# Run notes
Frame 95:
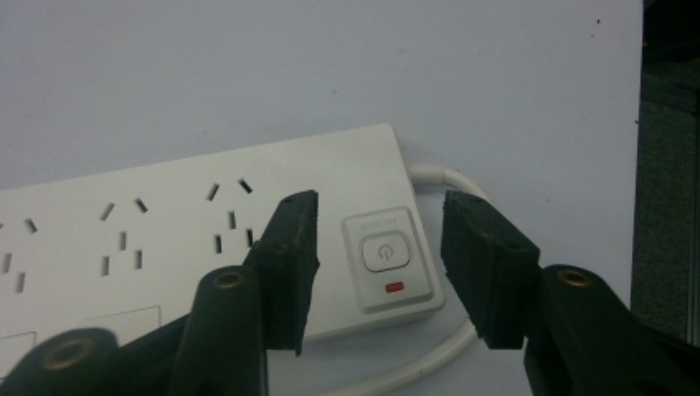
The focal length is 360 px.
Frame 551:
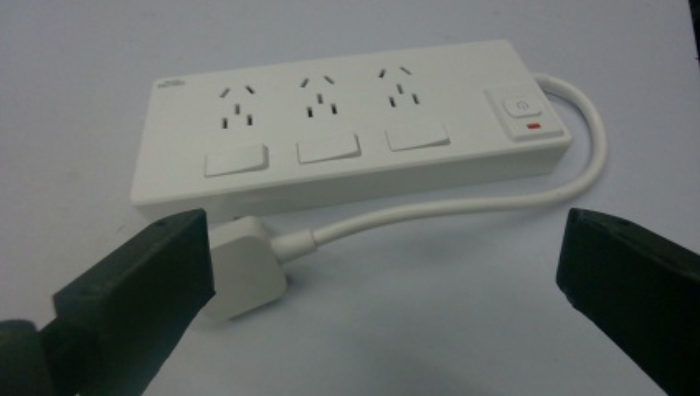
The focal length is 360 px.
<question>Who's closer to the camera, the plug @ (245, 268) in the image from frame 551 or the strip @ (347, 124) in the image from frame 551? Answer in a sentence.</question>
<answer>Of the plug @ (245, 268) in the image from frame 551 and the strip @ (347, 124) in the image from frame 551, the lower depth value goes to the plug.</answer>
